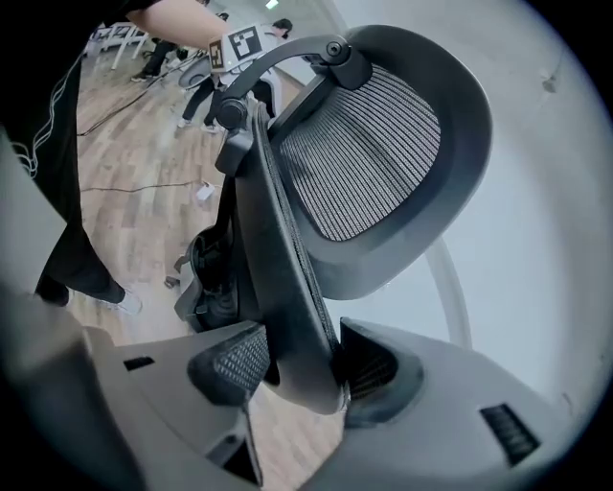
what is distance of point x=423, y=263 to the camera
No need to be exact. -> 96 cm
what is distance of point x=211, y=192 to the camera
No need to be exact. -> 109 cm
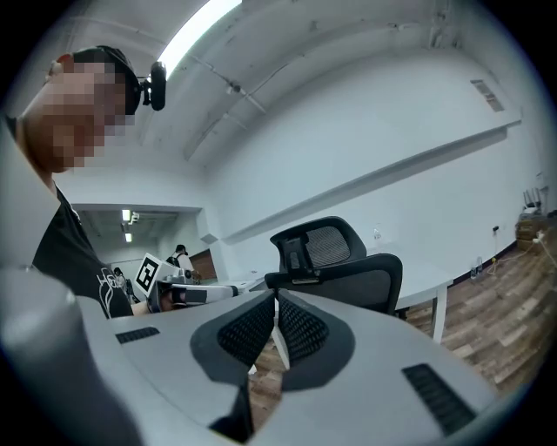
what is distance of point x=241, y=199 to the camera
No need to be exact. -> 182 cm
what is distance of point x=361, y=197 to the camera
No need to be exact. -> 117 cm
